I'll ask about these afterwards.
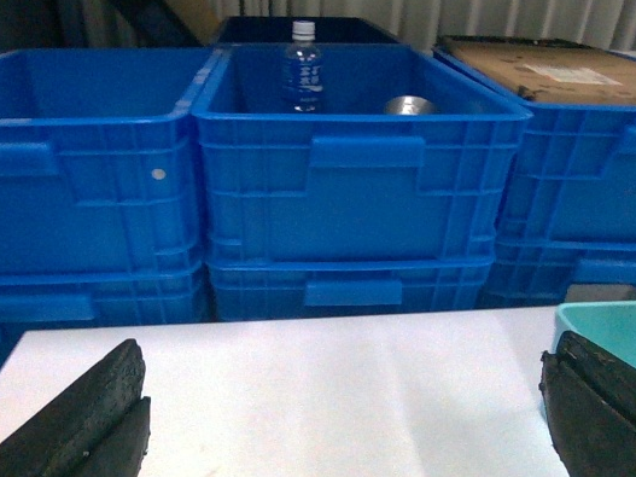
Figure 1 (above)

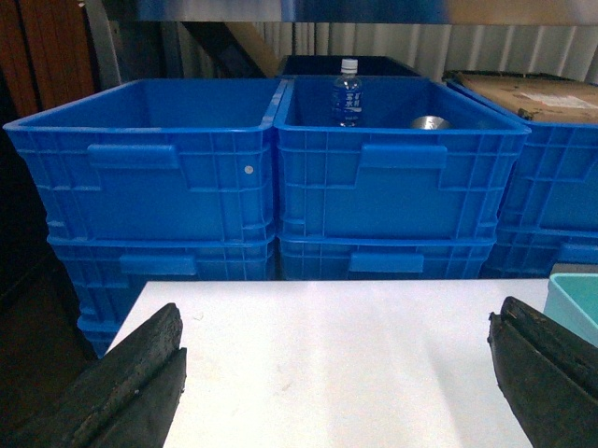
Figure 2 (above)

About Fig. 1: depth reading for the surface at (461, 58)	738mm
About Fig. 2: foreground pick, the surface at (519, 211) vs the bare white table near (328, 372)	the bare white table near (328, 372)
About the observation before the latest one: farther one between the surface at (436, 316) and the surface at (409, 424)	the surface at (436, 316)
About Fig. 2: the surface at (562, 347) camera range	80mm
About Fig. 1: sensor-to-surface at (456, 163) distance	467mm
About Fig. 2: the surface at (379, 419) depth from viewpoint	347mm
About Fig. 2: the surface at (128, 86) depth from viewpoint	711mm
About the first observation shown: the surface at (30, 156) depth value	394mm
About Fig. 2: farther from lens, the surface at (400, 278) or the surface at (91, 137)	the surface at (400, 278)
